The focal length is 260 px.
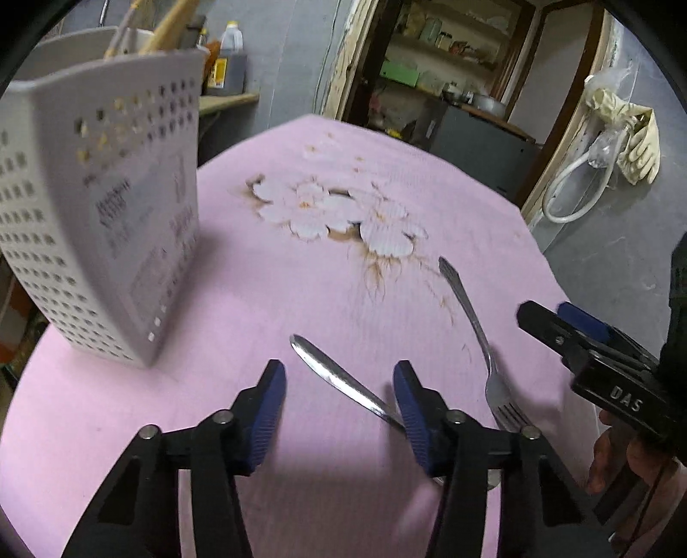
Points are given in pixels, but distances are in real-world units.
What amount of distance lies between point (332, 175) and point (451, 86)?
1.781 m

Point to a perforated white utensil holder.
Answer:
(99, 223)

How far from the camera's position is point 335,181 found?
268 millimetres

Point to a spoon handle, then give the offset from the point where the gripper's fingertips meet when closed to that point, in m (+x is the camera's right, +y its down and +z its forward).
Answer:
[335,378], offset (-0.002, 0.006, 0.002)

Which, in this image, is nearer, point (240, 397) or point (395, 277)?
point (240, 397)

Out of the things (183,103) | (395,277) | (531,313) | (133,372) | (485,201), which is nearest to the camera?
(183,103)

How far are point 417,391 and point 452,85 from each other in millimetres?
2007

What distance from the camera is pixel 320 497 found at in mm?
93

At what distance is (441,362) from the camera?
0.509 feet

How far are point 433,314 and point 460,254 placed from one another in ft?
0.319

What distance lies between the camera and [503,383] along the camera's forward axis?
0.154 meters

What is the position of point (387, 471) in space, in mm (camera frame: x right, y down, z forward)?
(23, 83, 107)

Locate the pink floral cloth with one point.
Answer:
[258, 301]

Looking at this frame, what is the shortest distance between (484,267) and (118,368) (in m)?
0.306

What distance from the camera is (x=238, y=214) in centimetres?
19.8

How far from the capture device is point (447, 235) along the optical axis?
0.841 ft

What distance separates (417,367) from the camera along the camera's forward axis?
0.489 ft

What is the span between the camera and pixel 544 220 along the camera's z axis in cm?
63.9

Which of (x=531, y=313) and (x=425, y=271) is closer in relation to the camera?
(x=531, y=313)

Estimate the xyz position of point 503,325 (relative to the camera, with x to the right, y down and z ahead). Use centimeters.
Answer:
(13.8, 2.2, 19.1)
